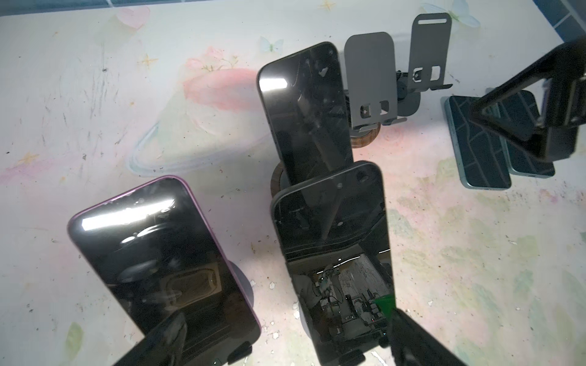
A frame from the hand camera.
Query: Would it be false to say the glossy black phone located at (333, 253) is to the left of the purple-rimmed phone located at (159, 253) from the camera's view?
(A) yes
(B) no
Result: A
Query: If a text caption were centered exactly between the purple-rimmed phone located at (159, 253) and the glossy black phone located at (333, 253), on which side of the caption would the purple-rimmed phone located at (159, 253) be: left or right?
(A) left
(B) right
Result: A
